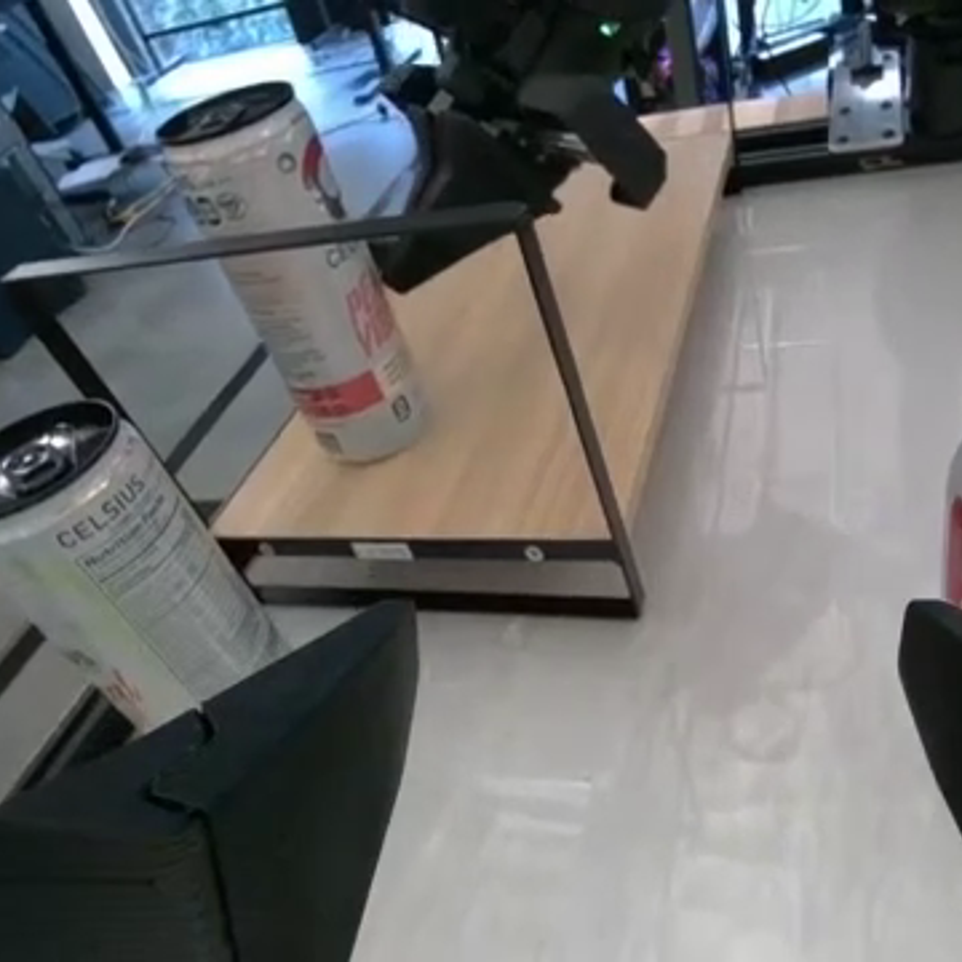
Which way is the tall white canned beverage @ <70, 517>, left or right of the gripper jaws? left
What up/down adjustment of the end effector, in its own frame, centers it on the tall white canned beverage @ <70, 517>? down 3.3 centimetres
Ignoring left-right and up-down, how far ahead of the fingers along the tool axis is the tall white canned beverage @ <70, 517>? 12.6 centimetres
